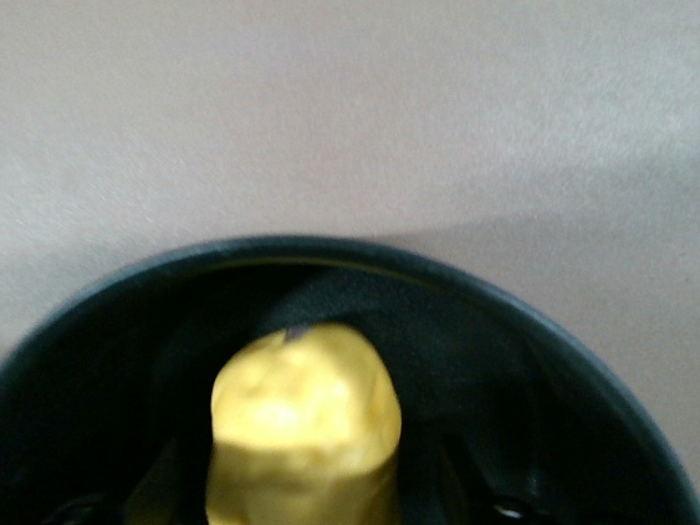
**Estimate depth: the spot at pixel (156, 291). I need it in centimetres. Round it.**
14

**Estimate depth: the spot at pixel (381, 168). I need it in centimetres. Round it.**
17

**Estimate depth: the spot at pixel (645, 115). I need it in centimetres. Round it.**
16

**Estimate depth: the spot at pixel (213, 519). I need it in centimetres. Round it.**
14

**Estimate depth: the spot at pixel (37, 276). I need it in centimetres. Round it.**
18

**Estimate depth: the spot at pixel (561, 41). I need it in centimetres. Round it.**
16

